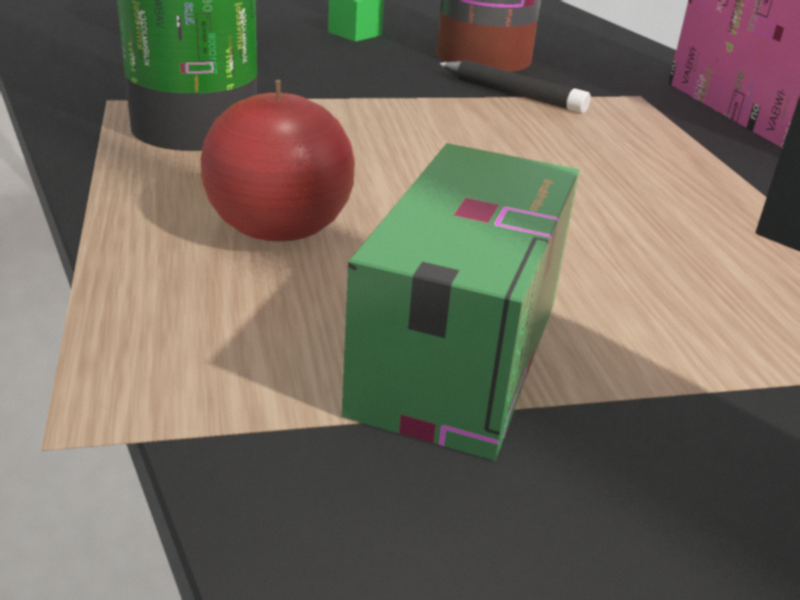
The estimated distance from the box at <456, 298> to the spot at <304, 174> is 16 cm.
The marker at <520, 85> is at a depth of 71 cm.
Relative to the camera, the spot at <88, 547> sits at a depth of 127 cm.
